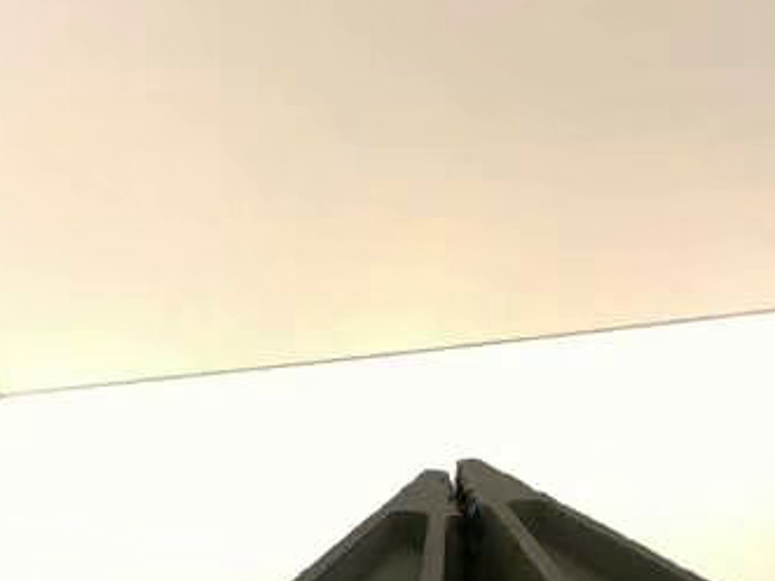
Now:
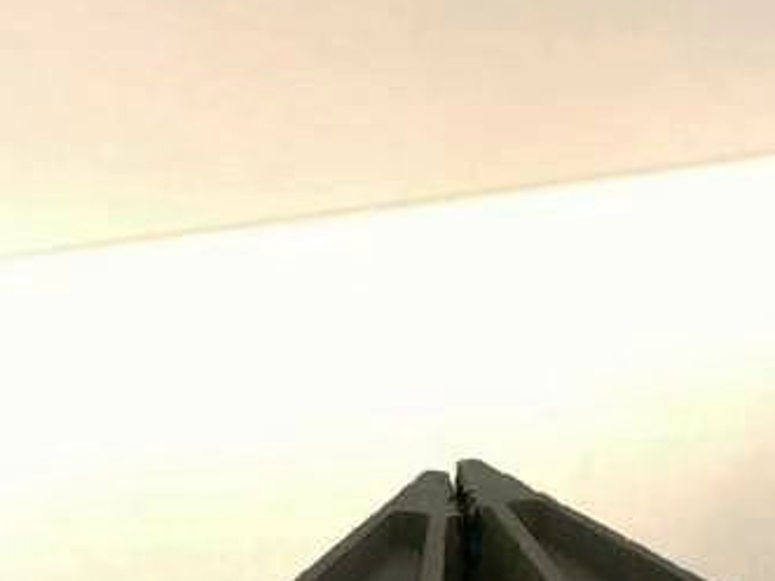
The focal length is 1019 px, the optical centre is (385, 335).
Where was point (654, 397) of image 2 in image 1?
[717, 539]
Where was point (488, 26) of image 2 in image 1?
[554, 175]
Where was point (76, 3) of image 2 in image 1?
[168, 147]
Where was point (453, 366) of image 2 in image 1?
hidden
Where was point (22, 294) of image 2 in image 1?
[98, 416]
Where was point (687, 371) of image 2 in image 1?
[750, 514]
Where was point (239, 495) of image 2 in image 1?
out of view
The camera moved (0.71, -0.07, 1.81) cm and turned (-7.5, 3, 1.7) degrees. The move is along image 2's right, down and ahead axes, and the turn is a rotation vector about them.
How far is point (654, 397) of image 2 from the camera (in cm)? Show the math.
In image 1: (717, 539)
Lens distortion: small
With the camera's turn undone = (717, 539) rotated by (7.5, -3, -1.7) degrees = (658, 392)
Parallax in y = 392 - 397 = -5 px, too small to triangulate
Depth ≈ 59.4 cm
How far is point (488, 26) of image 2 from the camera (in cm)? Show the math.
In image 1: (554, 175)
Lens distortion: small
With the camera's turn undone = (554, 175) rotated by (7.5, -3, -1.7) degrees = (497, 32)
Parallax in x = 497 - 488 = 9 px, too small to triangulate
Depth ≈ 64.1 cm
